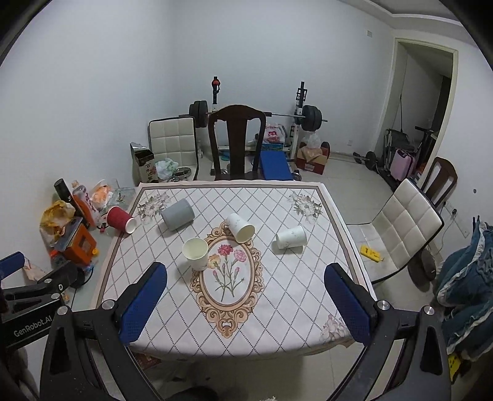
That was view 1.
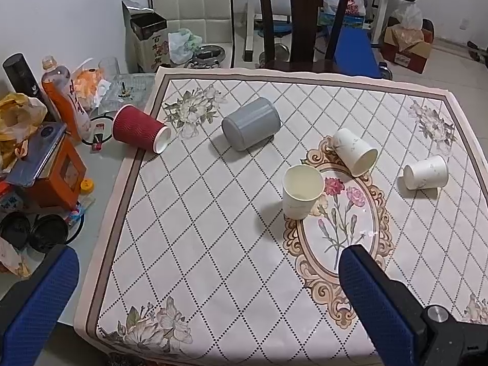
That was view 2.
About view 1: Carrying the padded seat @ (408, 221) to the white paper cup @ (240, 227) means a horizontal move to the left in the frame.
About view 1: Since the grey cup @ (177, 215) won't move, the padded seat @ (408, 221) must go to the left in the image to meet it.
